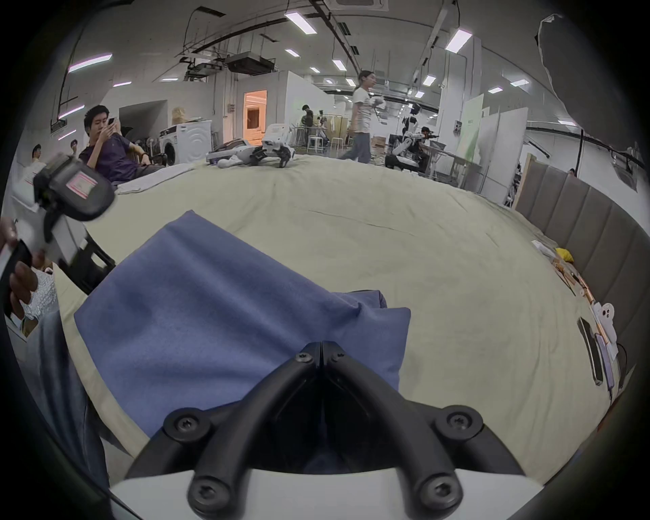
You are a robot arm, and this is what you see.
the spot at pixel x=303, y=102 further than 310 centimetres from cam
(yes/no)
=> Yes
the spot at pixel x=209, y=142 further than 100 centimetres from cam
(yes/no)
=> Yes
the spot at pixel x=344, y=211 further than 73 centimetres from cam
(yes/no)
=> No
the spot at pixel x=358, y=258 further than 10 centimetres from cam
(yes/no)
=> Yes
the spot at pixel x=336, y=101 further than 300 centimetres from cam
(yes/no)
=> Yes
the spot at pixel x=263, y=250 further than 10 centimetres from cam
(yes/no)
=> Yes
